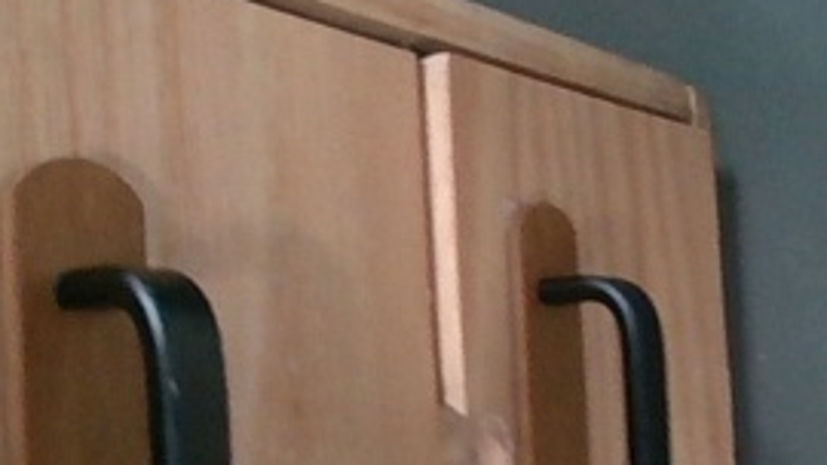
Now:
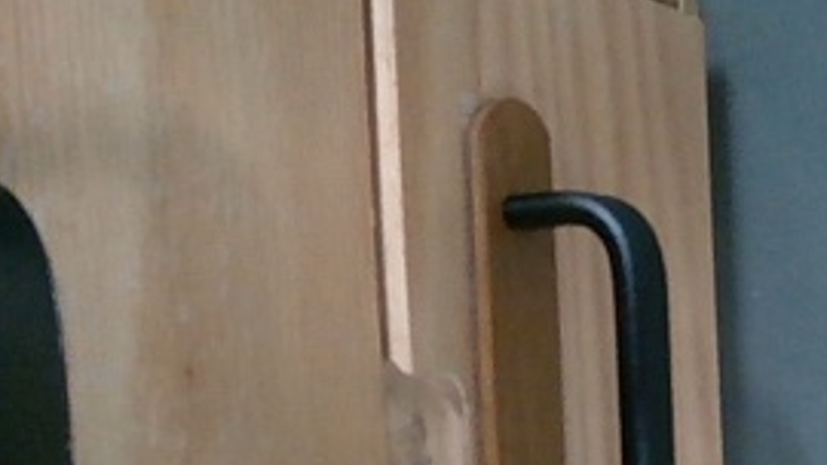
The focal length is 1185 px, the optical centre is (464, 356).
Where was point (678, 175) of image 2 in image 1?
[689, 258]
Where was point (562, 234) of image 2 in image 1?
[585, 308]
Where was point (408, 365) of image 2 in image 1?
[463, 408]
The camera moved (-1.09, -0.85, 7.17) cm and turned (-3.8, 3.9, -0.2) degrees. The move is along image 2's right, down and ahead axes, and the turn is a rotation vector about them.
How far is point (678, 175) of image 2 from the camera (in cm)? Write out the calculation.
Same point in image 1: (689, 258)
Lens distortion: small
Without the rotation = (689, 258) rotated by (3.8, -3.9, 0.2) degrees = (608, 180)
Disparity in x = 608 - 678 = -70 px
Pixels from centre = 608 - 464 = 144 px
Depth = (focal length * move right - pixels from centre * move ahead) / disparity = (1185 * (-1.09) - 144 * 7.17) / (-70) = (-1291.65 - 1032.48) / (-70) = -2324.13 / (-70) = 33.2 cm
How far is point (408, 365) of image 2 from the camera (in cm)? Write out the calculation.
Same point in image 1: (463, 408)
Lens distortion: small
Without the rotation = (463, 408) rotated by (3.8, -3.9, 0.2) degrees = (382, 329)
Disparity in y = 329 - 365 = -36 px
Pixels from centre = 329 - 356 = -27 px
Depth = (focal length * move down - pixels from centre * move ahead) / disparity = (1185 * (-0.85) - (-27) * 7.17) / (-36) = (-1007.25 - (-193.59)) / (-36) = -813.66 / (-36) = 22.6 cm
